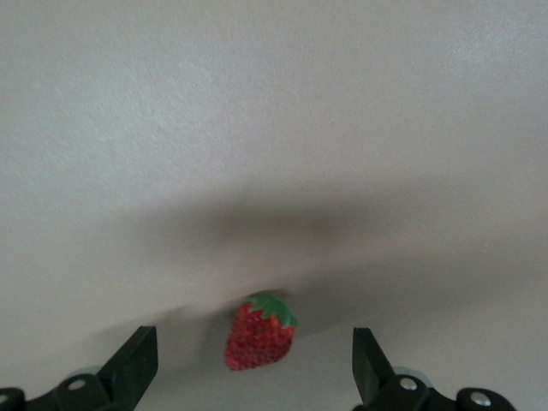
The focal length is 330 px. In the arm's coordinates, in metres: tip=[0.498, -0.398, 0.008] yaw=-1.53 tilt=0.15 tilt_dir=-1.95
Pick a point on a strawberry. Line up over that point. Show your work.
Strawberry: at (263, 327)
Going straight down, the gripper lands at: (255, 334)
Gap right in the image ~ 0.003 m
Gap up in the image ~ 0.008 m
Image right, in the arm's axes = (cos(yaw), sin(yaw)) = (cos(-1.53), sin(-1.53)) = (0.041, -0.999)
Image up, in the arm's axes = (-sin(yaw), cos(yaw)) = (0.999, 0.041)
Move = gap right * image right + gap up * image up = 0.003 * (0.041, -0.999) + 0.008 * (0.999, 0.041) = (0.008, -0.003) m
New position = tip + move = (0.498, -0.398) + (0.008, -0.003) = (0.506, -0.401) m
Length of the move = sqrt(0.008**2 + (-0.003)**2) = 0.009 m
Lined up before moving (within 0.02 m)? 0.009 < 0.02, so yes
